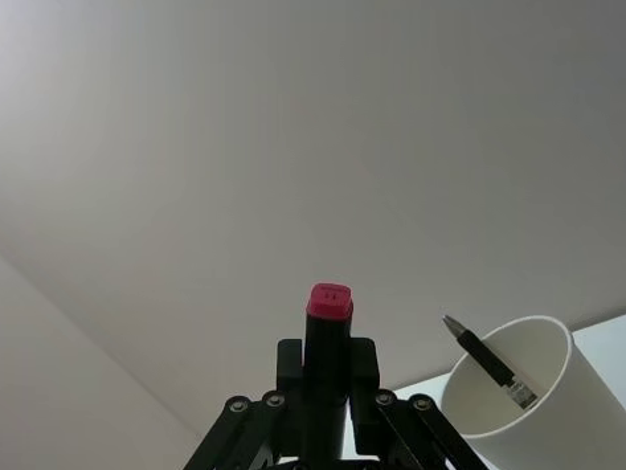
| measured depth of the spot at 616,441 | 0.271 metres |
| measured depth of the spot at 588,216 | 0.406 metres |
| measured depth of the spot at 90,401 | 0.897 metres |
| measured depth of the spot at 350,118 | 0.448 metres |
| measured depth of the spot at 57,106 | 0.610 metres |
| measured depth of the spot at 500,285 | 0.479 metres |
